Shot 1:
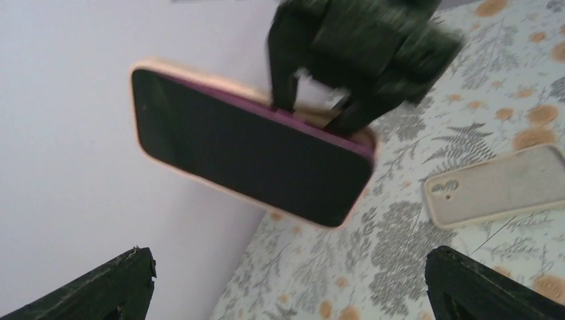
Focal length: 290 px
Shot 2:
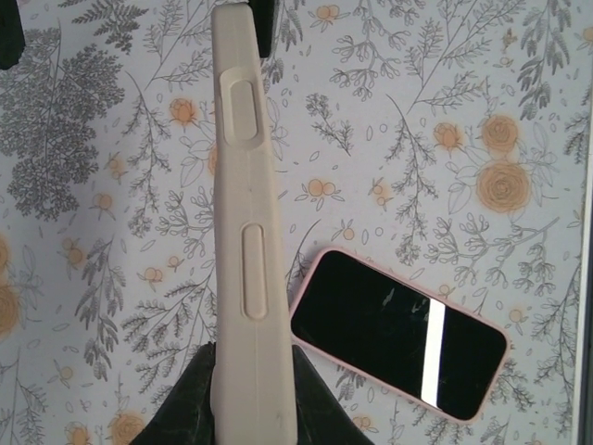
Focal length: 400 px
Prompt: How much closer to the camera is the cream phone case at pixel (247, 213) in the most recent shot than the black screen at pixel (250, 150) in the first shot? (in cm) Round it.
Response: 9 centimetres

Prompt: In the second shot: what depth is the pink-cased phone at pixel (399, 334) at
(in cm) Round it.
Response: 28 centimetres

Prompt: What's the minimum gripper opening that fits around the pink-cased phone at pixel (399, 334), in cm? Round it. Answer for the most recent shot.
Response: 7 centimetres

